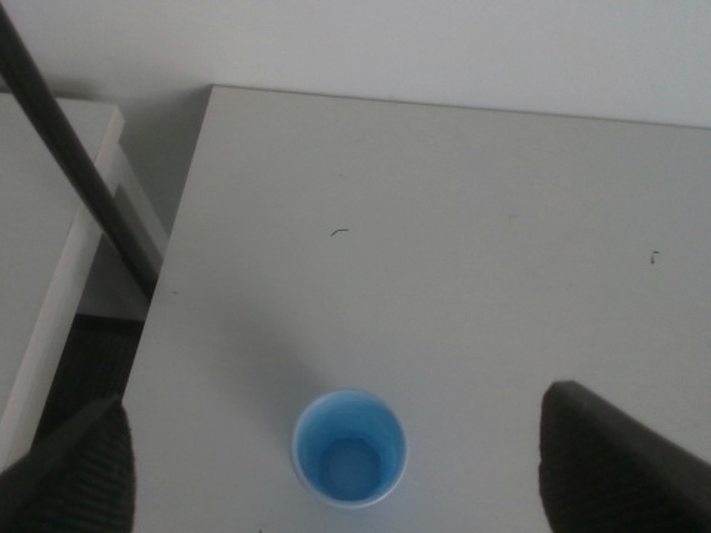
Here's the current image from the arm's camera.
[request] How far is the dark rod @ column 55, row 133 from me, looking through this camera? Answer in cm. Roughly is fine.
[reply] 42 centimetres
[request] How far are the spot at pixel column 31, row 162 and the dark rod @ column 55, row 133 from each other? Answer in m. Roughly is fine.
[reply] 0.22 metres
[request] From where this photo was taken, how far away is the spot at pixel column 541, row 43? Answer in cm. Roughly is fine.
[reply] 57 centimetres
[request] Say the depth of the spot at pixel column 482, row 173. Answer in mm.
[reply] 608 millimetres
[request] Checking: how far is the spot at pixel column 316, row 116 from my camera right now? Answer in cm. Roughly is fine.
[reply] 64 centimetres
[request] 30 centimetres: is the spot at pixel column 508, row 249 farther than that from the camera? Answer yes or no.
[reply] Yes
